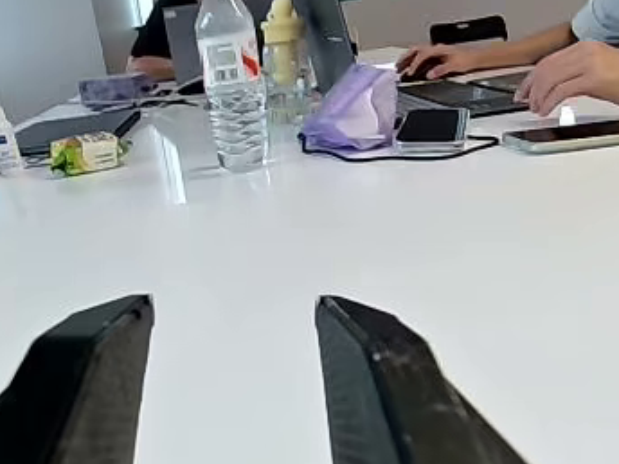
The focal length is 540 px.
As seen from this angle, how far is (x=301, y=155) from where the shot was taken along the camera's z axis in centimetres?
66.1

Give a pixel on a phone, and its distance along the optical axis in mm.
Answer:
[594, 137], 574 mm

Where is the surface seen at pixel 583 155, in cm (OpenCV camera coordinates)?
(25.5, -6.9, 55.3)

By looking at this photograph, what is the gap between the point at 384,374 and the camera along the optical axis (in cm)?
6.8

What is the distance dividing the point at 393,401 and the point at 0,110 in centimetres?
80.5

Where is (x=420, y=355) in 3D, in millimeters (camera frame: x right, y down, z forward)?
(15, 17, 73)

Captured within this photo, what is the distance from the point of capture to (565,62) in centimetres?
66.4

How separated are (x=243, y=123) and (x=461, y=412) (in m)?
0.575

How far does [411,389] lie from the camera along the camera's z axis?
2.59 inches

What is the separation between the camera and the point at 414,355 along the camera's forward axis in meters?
0.073

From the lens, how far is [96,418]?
0.212 feet

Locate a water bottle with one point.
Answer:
[231,67]

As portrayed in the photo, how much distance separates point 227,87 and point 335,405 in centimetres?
55.5

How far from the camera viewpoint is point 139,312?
0.089 meters

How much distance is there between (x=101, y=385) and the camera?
0.223 feet
